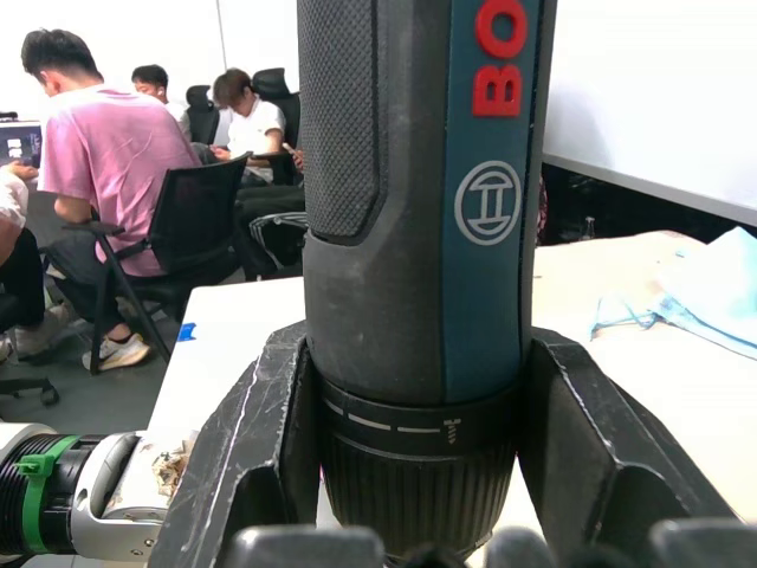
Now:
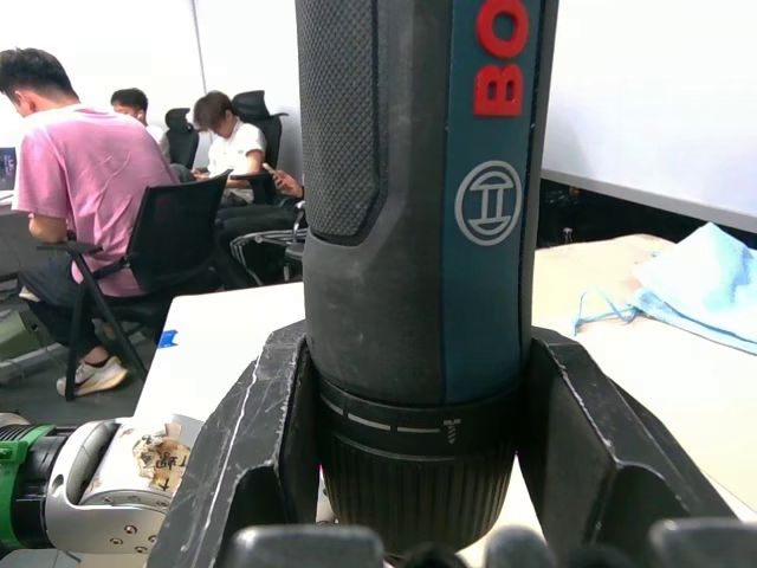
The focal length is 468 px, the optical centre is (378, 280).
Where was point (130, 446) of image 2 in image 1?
[150, 462]
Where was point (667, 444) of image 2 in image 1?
on the gripper
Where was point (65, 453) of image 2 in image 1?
[89, 468]
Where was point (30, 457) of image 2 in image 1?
[56, 470]
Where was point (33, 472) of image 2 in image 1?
[59, 485]
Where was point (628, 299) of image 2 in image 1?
[648, 304]
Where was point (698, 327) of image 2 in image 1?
[719, 336]
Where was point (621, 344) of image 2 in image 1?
[638, 352]
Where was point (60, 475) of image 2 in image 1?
[85, 489]
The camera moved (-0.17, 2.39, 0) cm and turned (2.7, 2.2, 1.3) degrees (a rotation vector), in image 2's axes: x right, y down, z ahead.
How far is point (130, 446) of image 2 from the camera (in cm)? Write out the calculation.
In image 1: (150, 462)
Lens distortion: small
Without the rotation = (150, 462) rotated by (-2.7, -2.2, -1.3) degrees = (127, 497)
Parallax in y = 497 - 446 = 51 px
Pixels from centre = 497 - 280 = 217 px
Depth = (focal length * move down - pixels from centre * move ahead) / parallax = (468 * 2.39 - 217 * 0) / 51 = (1118.52 - 0) / 51 = 1118.52 / 51 = 21.9 cm
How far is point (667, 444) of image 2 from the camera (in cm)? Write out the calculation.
In image 1: it moves with the camera, so can't triangulate
Depth ≈ 6.0 cm
